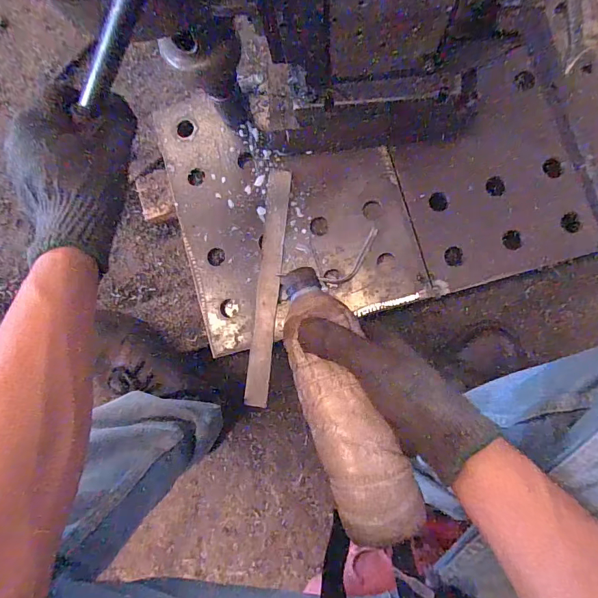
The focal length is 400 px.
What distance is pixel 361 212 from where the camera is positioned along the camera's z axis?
544 millimetres

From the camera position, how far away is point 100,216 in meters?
0.297

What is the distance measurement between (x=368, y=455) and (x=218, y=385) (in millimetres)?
323

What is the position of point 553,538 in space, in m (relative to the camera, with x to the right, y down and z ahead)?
(0.161, 0.151, 0.254)

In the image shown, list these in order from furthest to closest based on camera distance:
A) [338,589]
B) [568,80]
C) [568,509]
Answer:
[568,80] → [338,589] → [568,509]

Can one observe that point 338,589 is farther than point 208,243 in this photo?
No

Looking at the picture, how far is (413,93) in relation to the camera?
1.724 feet

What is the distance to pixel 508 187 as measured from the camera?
525mm

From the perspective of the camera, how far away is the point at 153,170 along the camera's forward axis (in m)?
0.640

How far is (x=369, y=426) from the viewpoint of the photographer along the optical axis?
0.997 ft

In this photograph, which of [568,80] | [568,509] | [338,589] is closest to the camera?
[568,509]

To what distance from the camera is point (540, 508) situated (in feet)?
0.862

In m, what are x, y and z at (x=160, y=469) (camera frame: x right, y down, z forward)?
(-0.147, 0.180, 0.427)

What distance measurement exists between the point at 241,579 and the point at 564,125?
0.798 metres

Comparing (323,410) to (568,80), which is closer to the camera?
(323,410)

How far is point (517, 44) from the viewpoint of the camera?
521 mm

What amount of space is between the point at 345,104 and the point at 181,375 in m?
0.430

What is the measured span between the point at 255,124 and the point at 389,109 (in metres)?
0.183

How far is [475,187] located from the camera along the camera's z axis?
0.529 m

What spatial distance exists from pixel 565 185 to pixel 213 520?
0.708 meters

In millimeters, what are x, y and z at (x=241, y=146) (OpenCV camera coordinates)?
(-82, -216, 569)

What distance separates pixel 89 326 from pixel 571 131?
599mm
